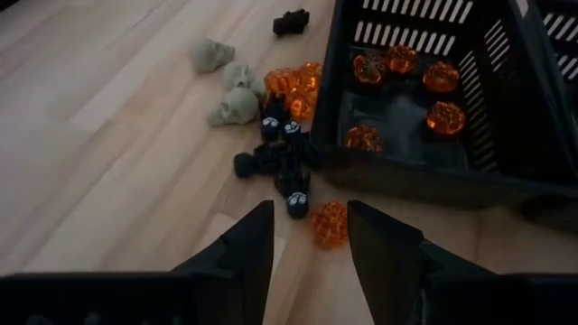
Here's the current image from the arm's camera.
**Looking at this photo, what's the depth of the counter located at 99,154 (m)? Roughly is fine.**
0.18 metres or so.

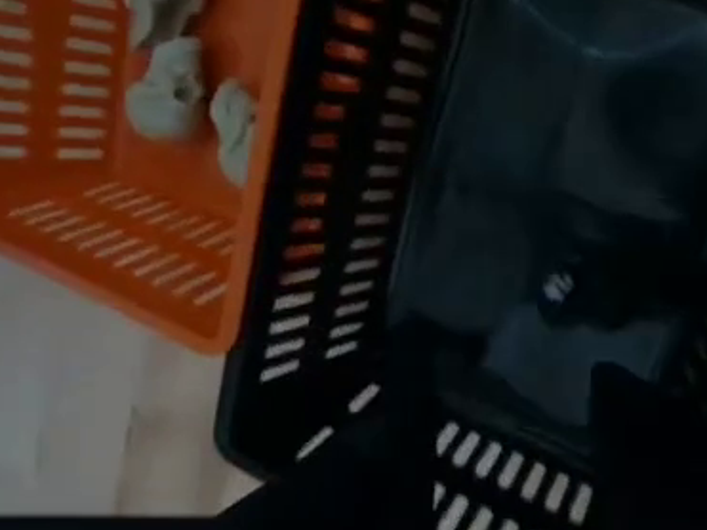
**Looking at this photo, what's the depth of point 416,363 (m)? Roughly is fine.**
0.19 metres or so.

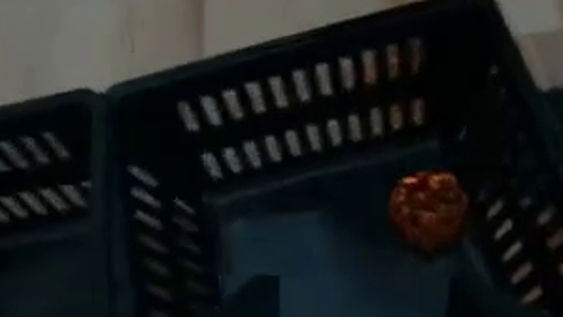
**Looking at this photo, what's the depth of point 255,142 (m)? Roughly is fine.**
0.20 metres or so.

